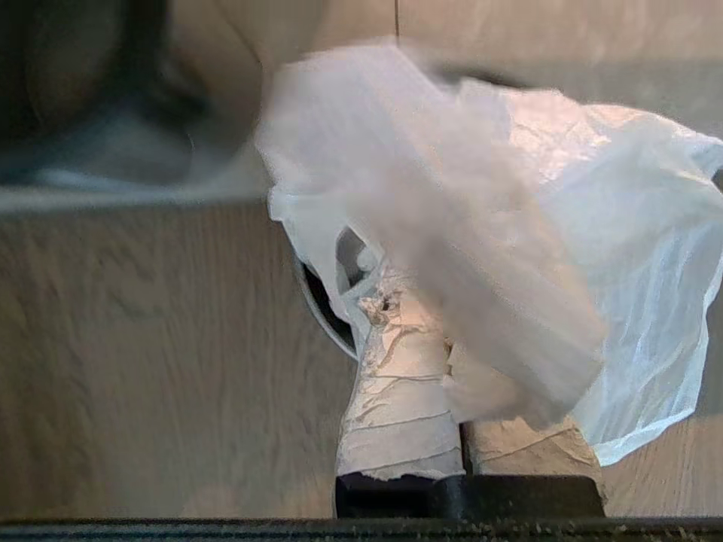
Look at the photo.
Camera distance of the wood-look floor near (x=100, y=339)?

58.0 cm from the camera.

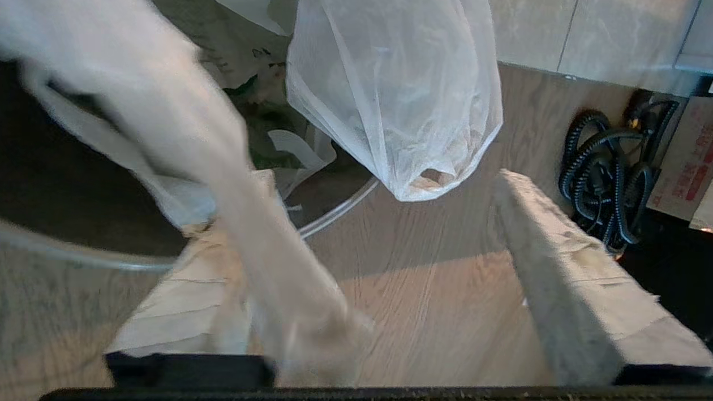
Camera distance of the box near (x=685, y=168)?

75.6 cm from the camera.

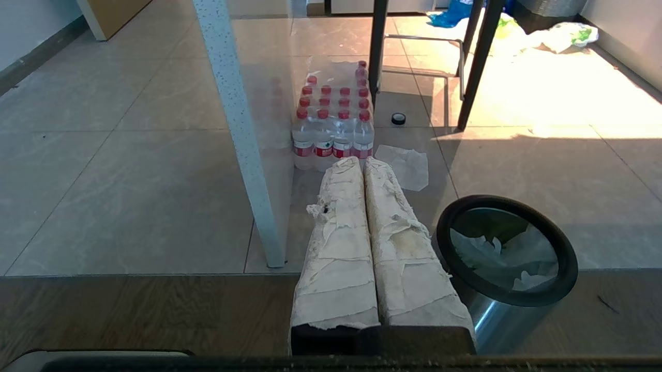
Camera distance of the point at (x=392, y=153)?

118.9 cm from the camera.

